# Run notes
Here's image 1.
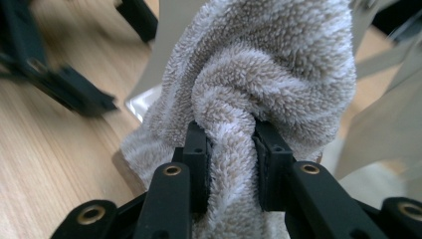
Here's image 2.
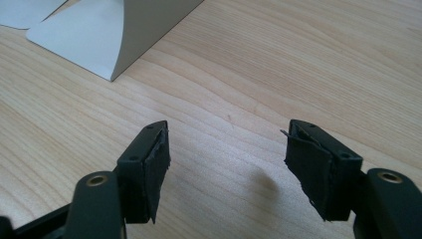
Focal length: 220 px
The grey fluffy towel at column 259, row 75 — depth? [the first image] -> Roughly 77 mm.
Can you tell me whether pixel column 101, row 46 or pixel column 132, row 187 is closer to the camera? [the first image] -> Pixel column 132, row 187.
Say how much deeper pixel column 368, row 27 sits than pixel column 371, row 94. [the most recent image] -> Roughly 47 mm.
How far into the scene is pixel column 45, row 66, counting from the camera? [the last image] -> Roughly 146 mm.
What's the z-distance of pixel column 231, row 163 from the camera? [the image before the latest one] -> Roughly 77 mm.
